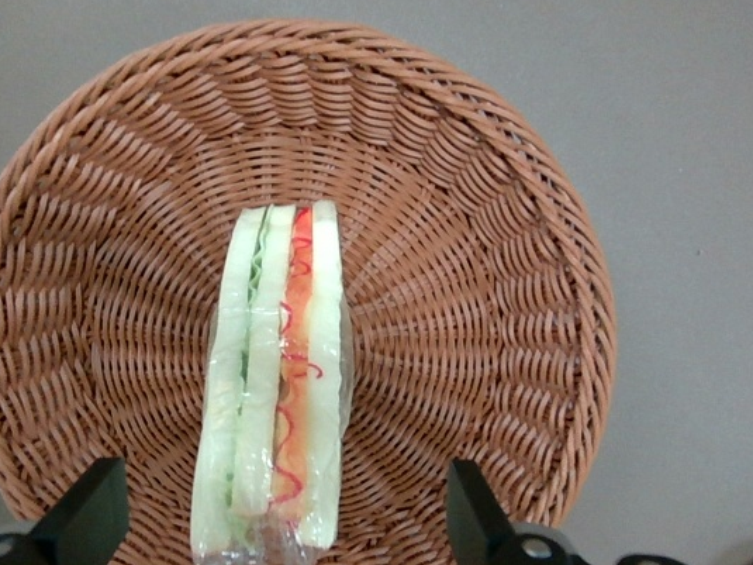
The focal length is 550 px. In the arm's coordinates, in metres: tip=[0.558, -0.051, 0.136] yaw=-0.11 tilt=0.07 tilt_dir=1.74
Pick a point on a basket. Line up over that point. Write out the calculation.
Basket: pixel (483, 230)
Going straight down, the gripper lands at: (297, 438)
Offset right in the image ≈ 0.087 m
Offset up in the image ≈ 0.071 m
Image right, in the arm's axes = (cos(yaw), sin(yaw)) = (cos(-0.11), sin(-0.11)) = (0.994, -0.110)
Image up, in the arm's axes = (-sin(yaw), cos(yaw)) = (0.110, 0.994)
Move = offset right × image right + offset up × image up = 0.087 × (0.994, -0.110) + 0.071 × (0.110, 0.994) = (0.094, 0.061) m
Target = tip + move = (0.558, -0.051) + (0.094, 0.061) = (0.652, 0.010) m
Length of the move = √(0.094² + 0.061²) = 0.112 m
Lined up to begin with (within 0.02 m)? 0.112 ≥ 0.02, so no
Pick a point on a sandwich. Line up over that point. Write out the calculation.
Sandwich: pixel (279, 371)
Going straight down, the gripper lands at: (297, 438)
Offset right in the image ≈ -0.008 m
Offset up in the image ≈ 0.019 m
Image right, in the arm's axes = (cos(yaw), sin(yaw)) = (cos(-0.11), sin(-0.11)) = (0.994, -0.110)
Image up, in the arm's axes = (-sin(yaw), cos(yaw)) = (0.110, 0.994)
Move = offset right × image right + offset up × image up = -0.008 × (0.994, -0.110) + 0.019 × (0.110, 0.994) = (-0.006, 0.020) m
Target = tip + move = (0.558, -0.051) + (-0.006, 0.020) = (0.552, -0.031) m
Length of the move = √((-0.006)² + 0.020²) = 0.021 m
Lined up to begin with (within 0.02 m)? 0.021 ≥ 0.02, so no
